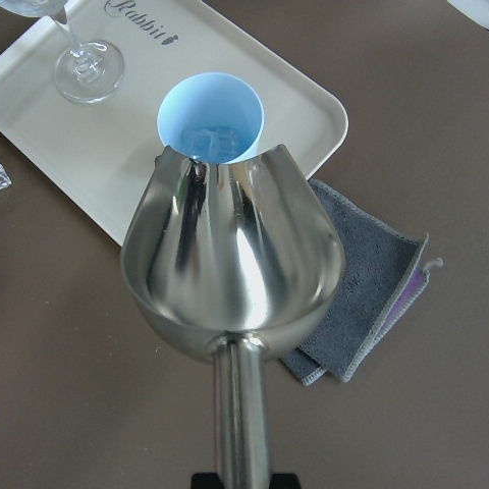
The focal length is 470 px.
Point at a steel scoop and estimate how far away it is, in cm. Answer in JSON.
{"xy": [233, 250], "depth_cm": 16.3}
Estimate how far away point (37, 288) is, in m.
0.407
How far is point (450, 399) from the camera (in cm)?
34.9
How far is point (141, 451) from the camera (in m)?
0.364
